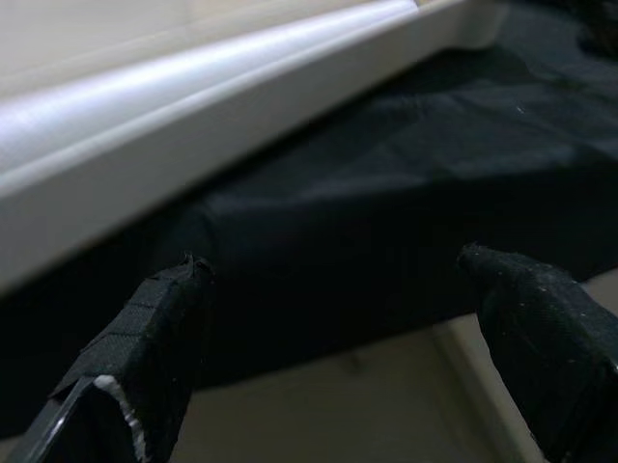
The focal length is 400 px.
Input: Estimate depth: the spot at pixel <201, 335>. Roughly is fine. Tell me briefly.
Output: Approximately 90 millimeters.
Input: Depth to the spot at pixel <126, 362>, please. Roughly is fine. Tell me briefly.
Output: It's about 61 millimeters away.
Input: Is distance camera to the spot at pixel <352, 196> smaller than 300 millimeters? True or false?
Output: True
Input: Which of the two, the spot at pixel <529, 370> or the spot at pixel <282, 188>, is further from the camera? Tell me briefly.
Output: My answer is the spot at pixel <282, 188>.
